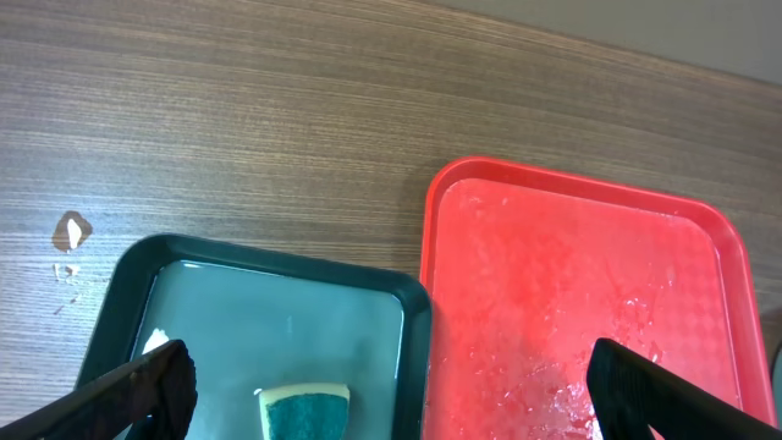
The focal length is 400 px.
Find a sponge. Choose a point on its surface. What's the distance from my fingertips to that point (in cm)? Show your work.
Where the fingertips would meet: at (387, 360), depth: about 9.5 cm
Sponge: at (306, 407), depth: about 23.0 cm
Ahead = object depth - fingertip depth = 23.0 - 9.5 = 13.5 cm
Right of the fingertips: about -4.9 cm
Down from the fingertips: about 7.5 cm
Total distance = sqrt(ahead^2 + right^2 + down^2) = sqrt(13.5^2 + (-4.9)^2 + 7.5^2) = 16.2 cm
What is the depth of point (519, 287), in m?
0.311
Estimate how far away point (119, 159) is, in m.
0.279
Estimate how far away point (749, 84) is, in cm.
44.5
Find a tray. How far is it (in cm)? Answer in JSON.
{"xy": [284, 319], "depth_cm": 26.8}
